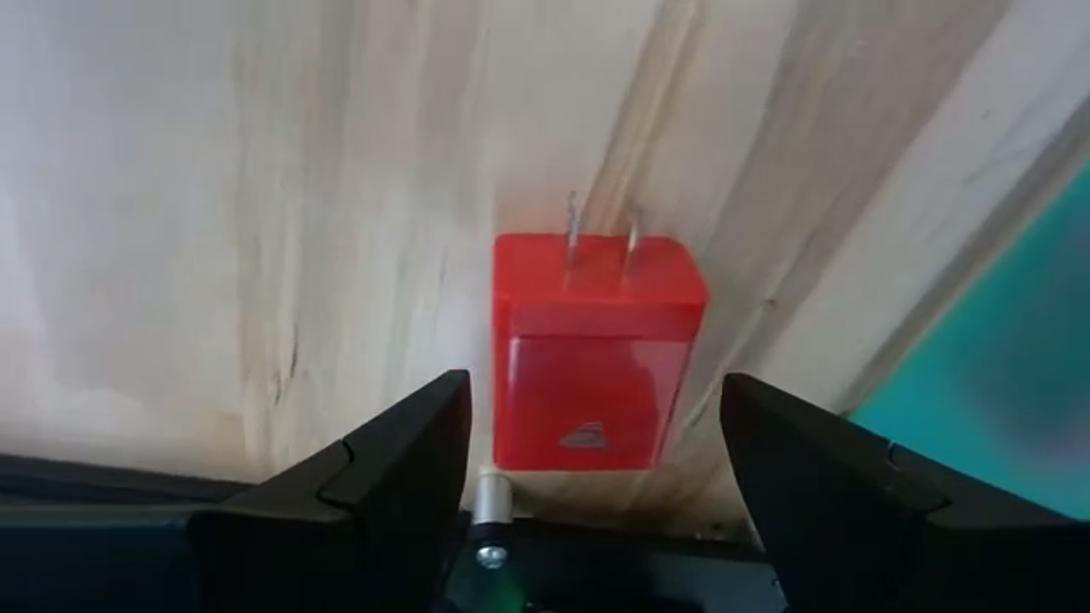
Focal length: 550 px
(1) Quick check: width of the red plug block?
1) 44 mm 2) 25 mm 3) 140 mm 4) 78 mm
Solution: 1
(2) Camera distance of the red plug block?
1) 257 mm 2) 1211 mm 3) 558 mm 4) 118 mm
Solution: 4
